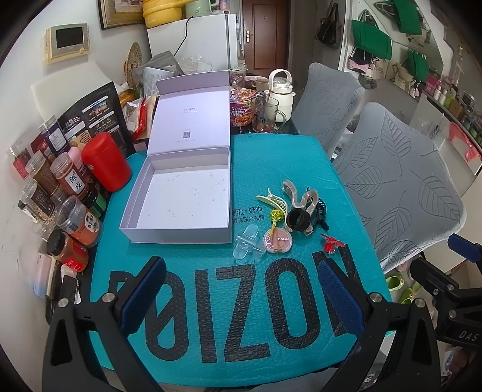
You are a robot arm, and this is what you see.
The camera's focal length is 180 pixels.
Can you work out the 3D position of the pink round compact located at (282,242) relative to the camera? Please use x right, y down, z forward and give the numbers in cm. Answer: [7.9, 7.2, 33.3]
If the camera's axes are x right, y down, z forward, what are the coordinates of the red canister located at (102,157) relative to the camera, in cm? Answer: [-34.3, -11.7, 35.8]
